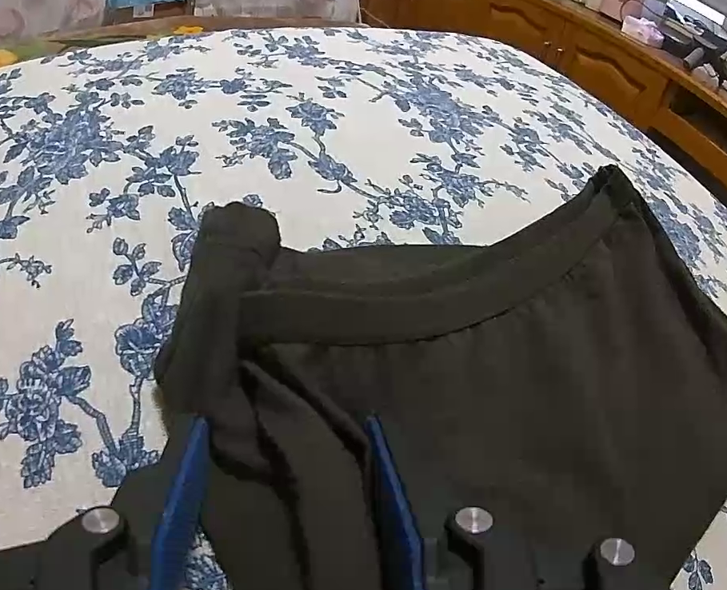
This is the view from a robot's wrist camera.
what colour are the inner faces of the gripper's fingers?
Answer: they're blue.
Under 910 millimeters from the camera, the low wooden cabinet at (573, 35)?
Answer: no
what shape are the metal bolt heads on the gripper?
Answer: they're round.
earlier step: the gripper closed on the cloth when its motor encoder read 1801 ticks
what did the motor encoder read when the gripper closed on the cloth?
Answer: 1801 ticks
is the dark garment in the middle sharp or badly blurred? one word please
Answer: sharp
